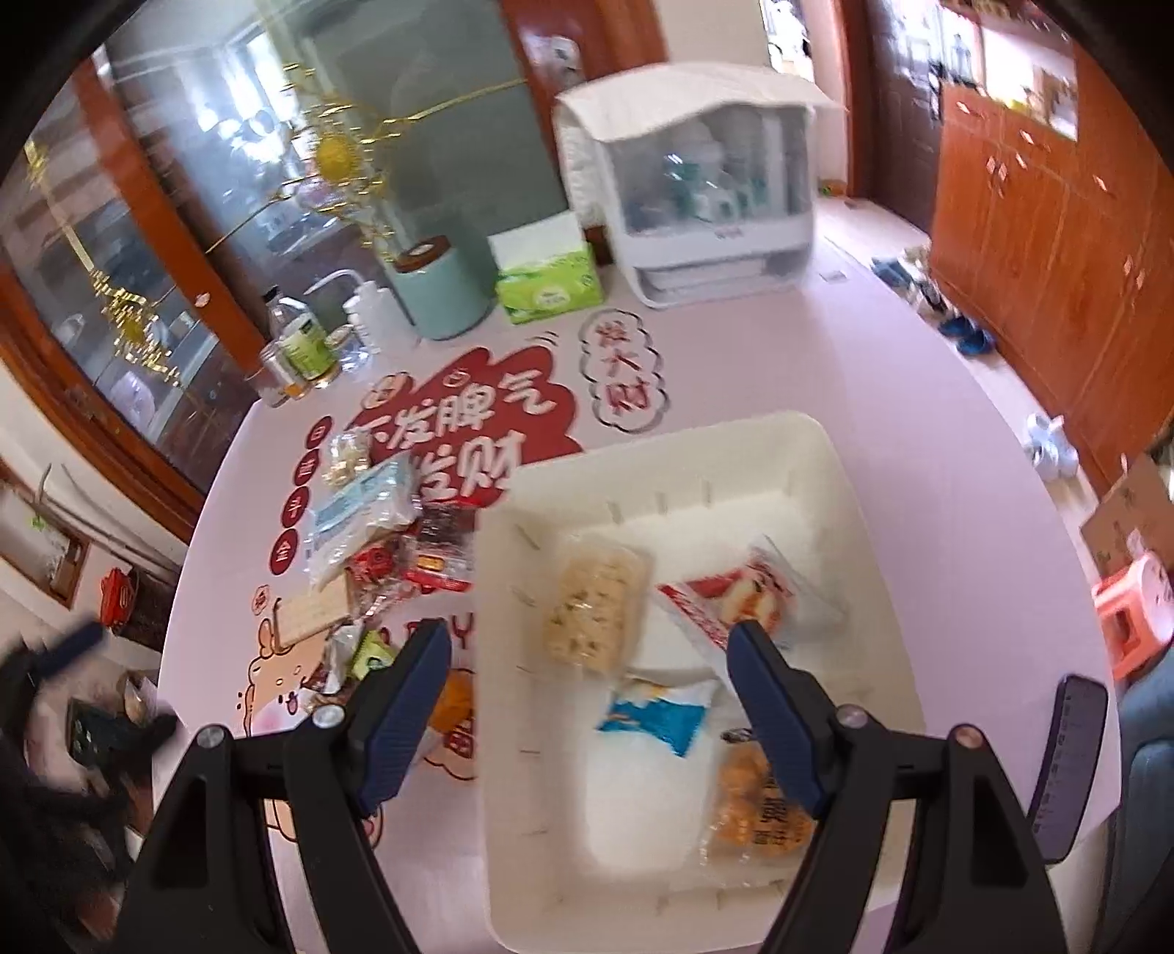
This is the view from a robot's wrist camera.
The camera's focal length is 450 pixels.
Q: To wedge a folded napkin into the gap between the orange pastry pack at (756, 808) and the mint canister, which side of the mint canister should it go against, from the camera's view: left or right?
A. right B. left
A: A
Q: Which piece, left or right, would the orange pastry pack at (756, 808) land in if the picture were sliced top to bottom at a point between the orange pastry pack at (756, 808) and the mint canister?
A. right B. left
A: A
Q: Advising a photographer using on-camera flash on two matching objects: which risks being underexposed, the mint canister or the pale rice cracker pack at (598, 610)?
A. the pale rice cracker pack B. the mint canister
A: B
